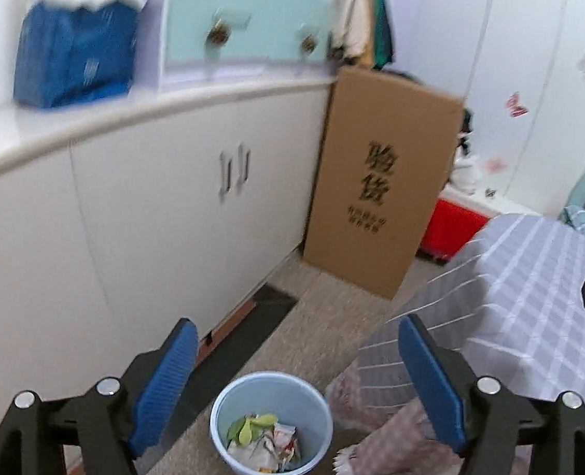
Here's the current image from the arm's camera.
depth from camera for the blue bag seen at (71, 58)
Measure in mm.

396

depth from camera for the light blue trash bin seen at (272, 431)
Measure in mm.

687

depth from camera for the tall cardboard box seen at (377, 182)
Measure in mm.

1088

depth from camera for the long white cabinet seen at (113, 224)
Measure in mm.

480

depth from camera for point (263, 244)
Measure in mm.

1057

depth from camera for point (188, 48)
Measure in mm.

572

